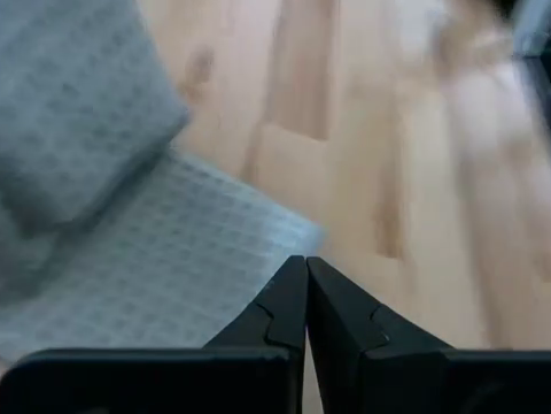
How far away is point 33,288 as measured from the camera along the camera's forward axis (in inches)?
5.30

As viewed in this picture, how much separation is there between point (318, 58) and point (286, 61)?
2.8 centimetres

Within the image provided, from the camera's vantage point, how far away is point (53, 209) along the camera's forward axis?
0.434 feet

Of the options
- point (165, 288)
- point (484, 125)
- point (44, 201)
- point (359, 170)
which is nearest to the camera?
point (44, 201)

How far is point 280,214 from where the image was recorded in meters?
0.18

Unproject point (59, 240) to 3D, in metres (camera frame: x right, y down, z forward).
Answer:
(-0.084, 0.013, 0.144)

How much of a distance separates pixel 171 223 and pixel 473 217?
7.08 inches

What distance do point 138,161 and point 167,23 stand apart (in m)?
0.13

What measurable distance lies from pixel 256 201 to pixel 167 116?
0.06 metres

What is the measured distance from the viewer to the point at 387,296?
18.0 centimetres

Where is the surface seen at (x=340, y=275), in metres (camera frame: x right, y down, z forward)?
(0.016, 0.017, 0.090)

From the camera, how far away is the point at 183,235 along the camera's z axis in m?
0.16

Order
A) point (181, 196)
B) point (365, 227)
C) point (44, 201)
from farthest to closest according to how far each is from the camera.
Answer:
point (365, 227) → point (181, 196) → point (44, 201)

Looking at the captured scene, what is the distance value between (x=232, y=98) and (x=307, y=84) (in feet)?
0.19

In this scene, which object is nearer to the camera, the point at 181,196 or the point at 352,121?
the point at 181,196

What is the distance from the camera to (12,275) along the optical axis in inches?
5.17

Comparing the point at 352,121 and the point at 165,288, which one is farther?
the point at 352,121

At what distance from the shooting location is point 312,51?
0.891ft

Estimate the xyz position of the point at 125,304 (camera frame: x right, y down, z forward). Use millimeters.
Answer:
(-58, 37, 142)

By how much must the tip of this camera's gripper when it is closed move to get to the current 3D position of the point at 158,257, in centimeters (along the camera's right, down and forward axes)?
(-5.9, 0.1, 4.6)

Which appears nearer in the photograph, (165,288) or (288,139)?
(165,288)

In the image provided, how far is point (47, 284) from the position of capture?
13.7cm

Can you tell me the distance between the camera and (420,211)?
0.22 m

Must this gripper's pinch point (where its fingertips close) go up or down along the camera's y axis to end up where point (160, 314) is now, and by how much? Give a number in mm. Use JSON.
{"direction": "down", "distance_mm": 21}

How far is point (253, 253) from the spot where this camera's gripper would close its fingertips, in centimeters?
6.3

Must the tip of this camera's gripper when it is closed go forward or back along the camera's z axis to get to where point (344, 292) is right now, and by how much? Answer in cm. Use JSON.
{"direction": "back", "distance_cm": 2.9}

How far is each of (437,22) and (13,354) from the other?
1.368 feet
